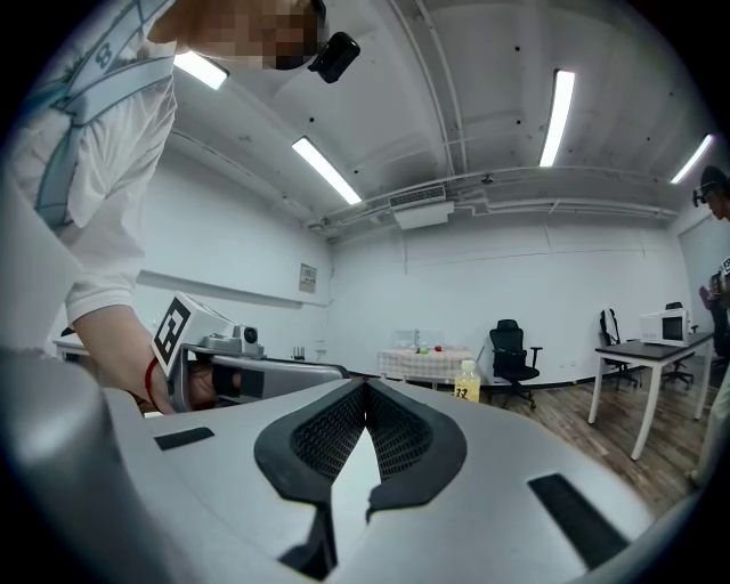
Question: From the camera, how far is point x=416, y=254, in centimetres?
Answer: The camera is 308.2 cm from point x=416, y=254.

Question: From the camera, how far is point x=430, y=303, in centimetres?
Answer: The camera is 281.7 cm from point x=430, y=303.

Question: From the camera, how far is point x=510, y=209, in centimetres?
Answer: The camera is 203.6 cm from point x=510, y=209.

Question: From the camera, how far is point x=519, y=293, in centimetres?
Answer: The camera is 214.0 cm from point x=519, y=293.

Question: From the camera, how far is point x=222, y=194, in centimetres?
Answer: The camera is 187.2 cm from point x=222, y=194.

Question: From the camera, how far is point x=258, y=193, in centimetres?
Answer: The camera is 232.1 cm from point x=258, y=193.

